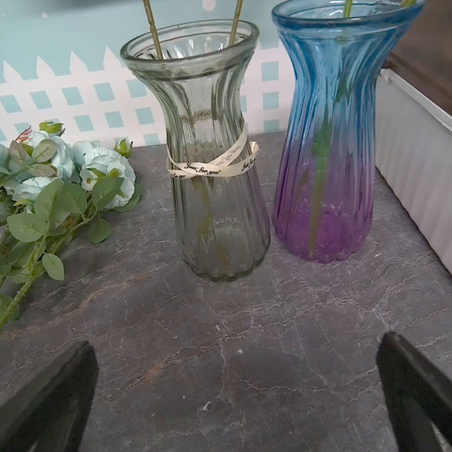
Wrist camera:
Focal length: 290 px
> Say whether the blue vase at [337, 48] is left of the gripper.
No.
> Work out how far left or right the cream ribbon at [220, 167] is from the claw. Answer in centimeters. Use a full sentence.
Laterally, the cream ribbon at [220, 167] lies away from the gripper tips by 1.2 cm left.
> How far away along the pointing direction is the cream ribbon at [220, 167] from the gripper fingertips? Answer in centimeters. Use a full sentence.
Projected onto the approach axis, the distance from the fingertips to the cream ribbon at [220, 167] comes to 15.6 cm.
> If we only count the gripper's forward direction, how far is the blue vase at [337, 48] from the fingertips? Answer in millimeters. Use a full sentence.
Projected onto the approach axis, the distance from the fingertips to the blue vase at [337, 48] comes to 147 mm.
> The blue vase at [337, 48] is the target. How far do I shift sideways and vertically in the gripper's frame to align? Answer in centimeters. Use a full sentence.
The alignment correction needed for the blue vase at [337, 48] in the gripper's frame is 6.7 cm right and 8.7 cm up.
